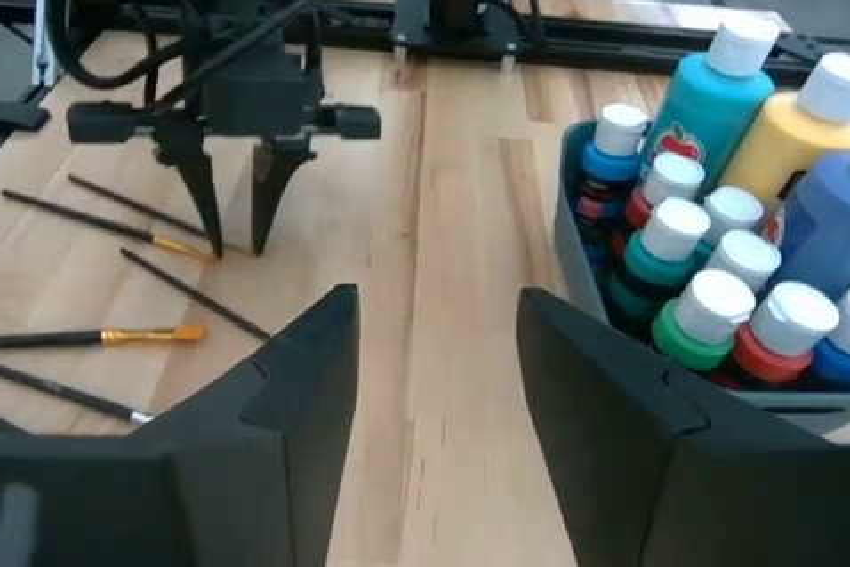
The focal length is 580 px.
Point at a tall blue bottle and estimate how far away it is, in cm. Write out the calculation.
Location: (721, 87)
Edges: (671, 84), (753, 120)
Apparent span = √((753 − 671)² + (120 − 84)²) = 90 px
Physical span ≈ 4.5 cm
Distance from the camera = focal length × physical span ÷ apparent span = 580 × 4.5 ÷ 90 = 29.0 cm
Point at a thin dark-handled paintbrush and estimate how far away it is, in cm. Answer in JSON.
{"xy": [68, 212], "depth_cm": 40.2}
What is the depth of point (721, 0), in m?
2.827
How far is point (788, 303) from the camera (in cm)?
24.9
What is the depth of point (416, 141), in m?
0.484
